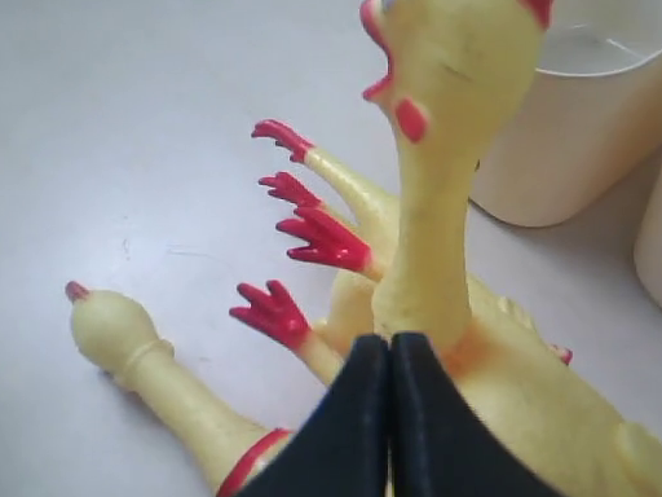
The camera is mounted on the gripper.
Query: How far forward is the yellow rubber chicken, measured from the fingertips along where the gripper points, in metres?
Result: about 0.084 metres
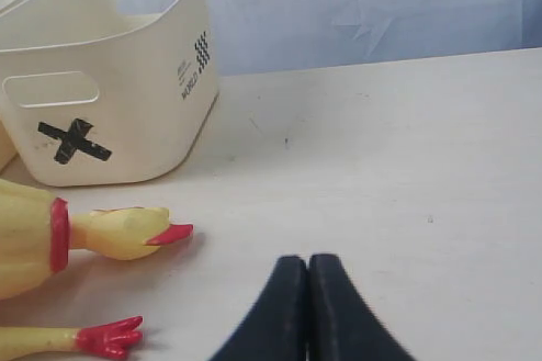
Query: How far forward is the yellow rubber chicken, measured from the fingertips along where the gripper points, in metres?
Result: about 0.199 metres
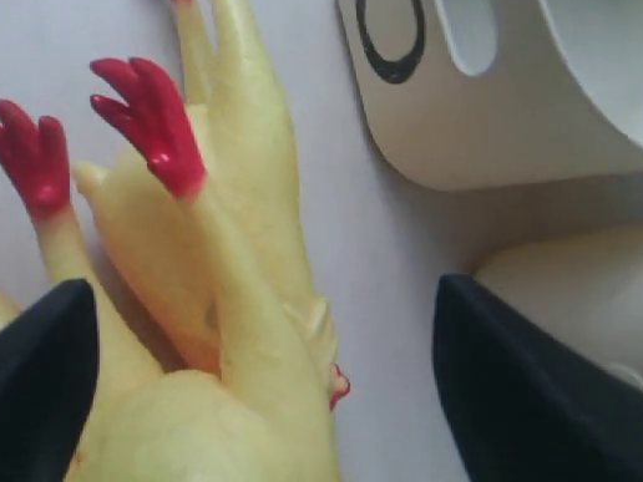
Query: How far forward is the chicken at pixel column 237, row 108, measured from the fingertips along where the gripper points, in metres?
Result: about 0.109 metres
